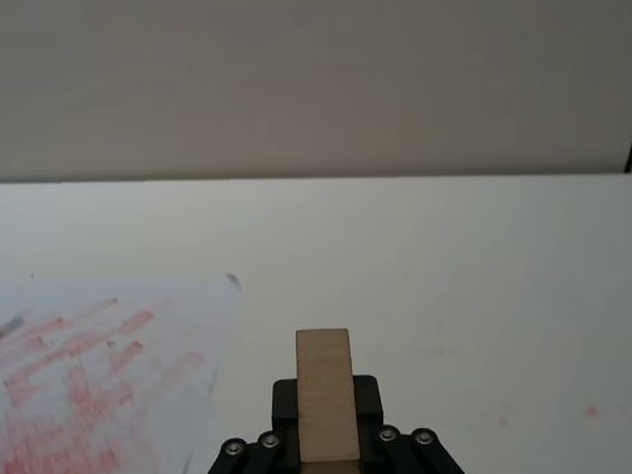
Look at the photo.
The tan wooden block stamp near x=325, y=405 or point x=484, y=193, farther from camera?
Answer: point x=484, y=193
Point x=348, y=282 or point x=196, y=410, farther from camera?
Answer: point x=348, y=282
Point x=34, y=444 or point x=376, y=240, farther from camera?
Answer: point x=376, y=240
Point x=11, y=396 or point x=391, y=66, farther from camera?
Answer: point x=391, y=66
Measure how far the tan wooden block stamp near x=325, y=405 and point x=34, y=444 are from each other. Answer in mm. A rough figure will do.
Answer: 214
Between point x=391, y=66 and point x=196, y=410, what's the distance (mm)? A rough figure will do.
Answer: 274
